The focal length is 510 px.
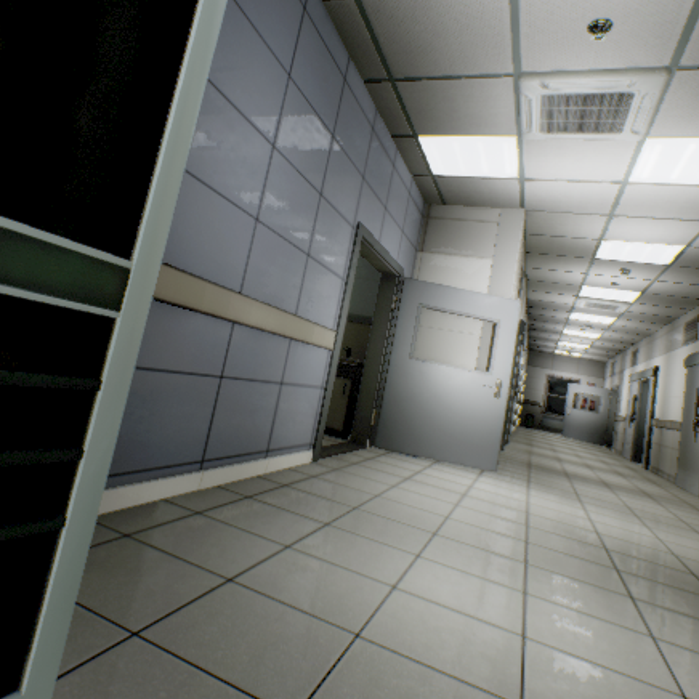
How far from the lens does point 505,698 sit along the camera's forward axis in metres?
1.67

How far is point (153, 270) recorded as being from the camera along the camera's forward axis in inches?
44.5

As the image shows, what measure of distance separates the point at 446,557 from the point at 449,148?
4.00 metres

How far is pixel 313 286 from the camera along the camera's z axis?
402 centimetres

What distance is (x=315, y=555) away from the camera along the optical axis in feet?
7.93

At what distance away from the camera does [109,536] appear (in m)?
2.09

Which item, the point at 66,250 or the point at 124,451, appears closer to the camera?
the point at 66,250

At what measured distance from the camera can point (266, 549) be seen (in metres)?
2.36

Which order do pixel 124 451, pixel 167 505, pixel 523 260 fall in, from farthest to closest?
pixel 523 260 → pixel 167 505 → pixel 124 451

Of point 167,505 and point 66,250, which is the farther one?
point 167,505

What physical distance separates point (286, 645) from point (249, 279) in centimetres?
201

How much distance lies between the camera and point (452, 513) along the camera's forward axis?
3.84 m

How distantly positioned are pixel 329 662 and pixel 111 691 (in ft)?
2.01

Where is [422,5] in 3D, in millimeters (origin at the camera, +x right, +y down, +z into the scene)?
(485, -2297, 3208)

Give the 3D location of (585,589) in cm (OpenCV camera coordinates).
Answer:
(118, 118, 286)

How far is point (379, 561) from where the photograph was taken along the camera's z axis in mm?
2532

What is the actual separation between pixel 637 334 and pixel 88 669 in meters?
15.4

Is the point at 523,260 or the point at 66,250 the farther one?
the point at 523,260

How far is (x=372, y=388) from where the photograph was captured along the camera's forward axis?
6189 millimetres

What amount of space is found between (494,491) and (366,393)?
177 centimetres

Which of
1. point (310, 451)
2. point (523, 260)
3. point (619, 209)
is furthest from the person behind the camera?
point (523, 260)

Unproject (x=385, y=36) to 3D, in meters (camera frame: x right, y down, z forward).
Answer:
(0.26, -2.33, 3.57)

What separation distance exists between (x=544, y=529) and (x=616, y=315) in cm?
973
